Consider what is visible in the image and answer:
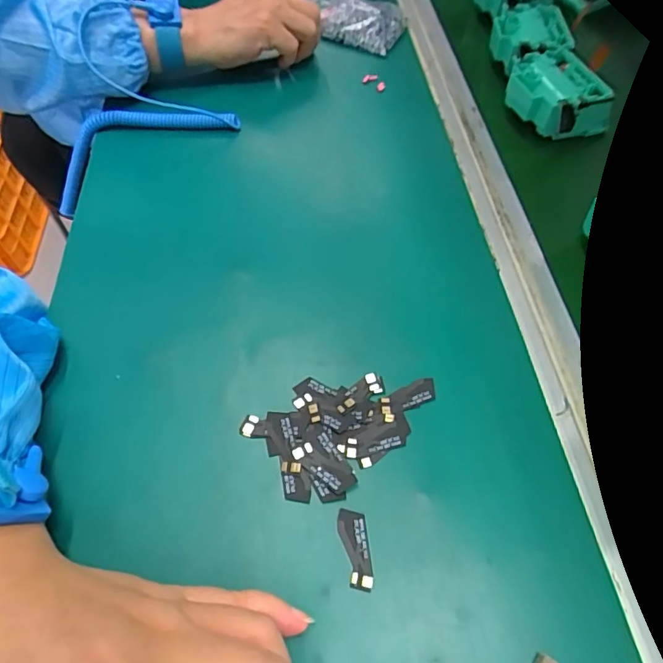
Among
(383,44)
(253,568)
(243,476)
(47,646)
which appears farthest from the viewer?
(383,44)

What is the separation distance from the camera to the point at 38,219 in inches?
53.79

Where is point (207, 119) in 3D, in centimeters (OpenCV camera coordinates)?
(-10.7, -18.3, 41.5)

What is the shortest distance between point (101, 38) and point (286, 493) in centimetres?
39.1

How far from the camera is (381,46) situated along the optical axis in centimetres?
50.5

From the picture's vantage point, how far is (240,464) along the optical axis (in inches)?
10.20

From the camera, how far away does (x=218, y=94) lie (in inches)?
18.23

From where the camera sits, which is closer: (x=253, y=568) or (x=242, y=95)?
(x=253, y=568)

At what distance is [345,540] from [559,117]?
15.00 inches

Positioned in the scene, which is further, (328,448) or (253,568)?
(328,448)

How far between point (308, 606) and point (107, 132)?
0.405 metres

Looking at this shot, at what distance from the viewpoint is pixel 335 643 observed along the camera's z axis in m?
0.218

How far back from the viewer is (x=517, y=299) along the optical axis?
32.4 centimetres

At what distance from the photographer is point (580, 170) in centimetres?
44.9

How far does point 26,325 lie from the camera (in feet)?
0.826

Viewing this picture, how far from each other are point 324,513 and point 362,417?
0.181 feet

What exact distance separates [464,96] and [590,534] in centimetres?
39.7

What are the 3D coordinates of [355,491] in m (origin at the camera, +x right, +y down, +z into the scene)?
(0.012, 0.084, 0.251)

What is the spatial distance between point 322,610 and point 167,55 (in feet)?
1.485

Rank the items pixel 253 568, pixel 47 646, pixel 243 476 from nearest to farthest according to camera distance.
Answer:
pixel 47 646
pixel 253 568
pixel 243 476

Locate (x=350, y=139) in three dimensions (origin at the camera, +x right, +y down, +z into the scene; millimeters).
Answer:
(19, -190, 476)

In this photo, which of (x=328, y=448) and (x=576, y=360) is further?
(x=576, y=360)

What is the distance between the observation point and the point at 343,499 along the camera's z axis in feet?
0.817
